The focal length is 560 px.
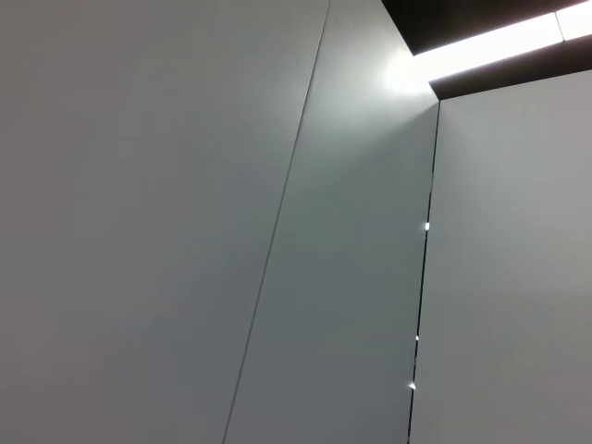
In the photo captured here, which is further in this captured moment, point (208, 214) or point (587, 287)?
point (587, 287)

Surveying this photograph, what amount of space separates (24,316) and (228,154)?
0.265 meters

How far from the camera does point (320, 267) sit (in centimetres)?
73.0

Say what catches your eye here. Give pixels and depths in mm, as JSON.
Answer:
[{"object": "bright ceiling light strip", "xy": [490, 42], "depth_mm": 2449}]

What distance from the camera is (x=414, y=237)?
1.018 m

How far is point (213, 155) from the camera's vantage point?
56.5cm

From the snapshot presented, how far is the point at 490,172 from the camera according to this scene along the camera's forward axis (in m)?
1.054

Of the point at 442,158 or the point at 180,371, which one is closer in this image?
the point at 180,371

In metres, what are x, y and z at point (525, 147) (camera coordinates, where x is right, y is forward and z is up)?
(0.429, 1.034, 0.140)

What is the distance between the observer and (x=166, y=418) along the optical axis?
494 millimetres

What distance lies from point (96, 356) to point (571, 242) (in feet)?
2.475

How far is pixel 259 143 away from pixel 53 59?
0.254 m

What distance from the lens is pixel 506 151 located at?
1056 mm

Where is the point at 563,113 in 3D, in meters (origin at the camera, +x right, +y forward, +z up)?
(0.491, 1.021, 0.200)

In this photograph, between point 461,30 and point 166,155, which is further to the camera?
point 461,30

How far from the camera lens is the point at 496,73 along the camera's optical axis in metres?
2.647

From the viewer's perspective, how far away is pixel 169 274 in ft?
1.662

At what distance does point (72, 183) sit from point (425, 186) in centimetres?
77.6
